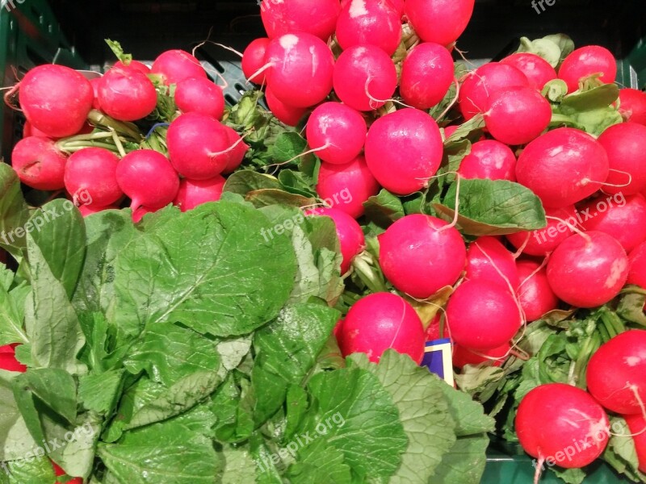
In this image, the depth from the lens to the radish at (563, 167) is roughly 0.258 m.
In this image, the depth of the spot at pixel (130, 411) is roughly 0.216 m.
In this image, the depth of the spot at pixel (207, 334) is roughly 0.223 m.
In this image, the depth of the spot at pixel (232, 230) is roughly 0.229 m.
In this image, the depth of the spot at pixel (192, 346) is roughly 0.218 m.
